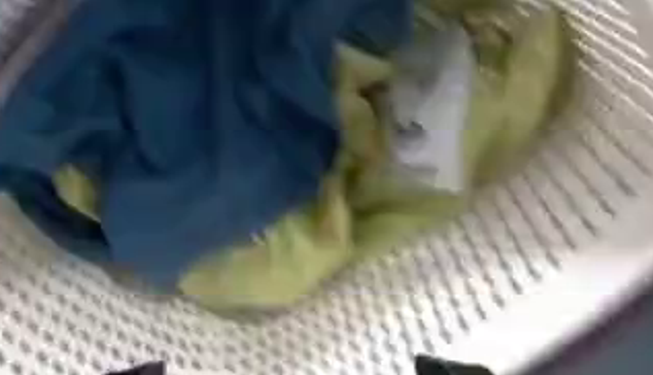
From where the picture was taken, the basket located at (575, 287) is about 35 cm away.
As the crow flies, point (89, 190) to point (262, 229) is 11 cm.
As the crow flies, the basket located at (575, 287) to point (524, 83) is 11 cm.
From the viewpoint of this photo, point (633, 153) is 35 cm away.
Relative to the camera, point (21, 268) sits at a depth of 42 cm.
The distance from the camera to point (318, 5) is 38 cm.
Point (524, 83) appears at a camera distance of 37 cm.
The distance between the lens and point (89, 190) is 43 cm.
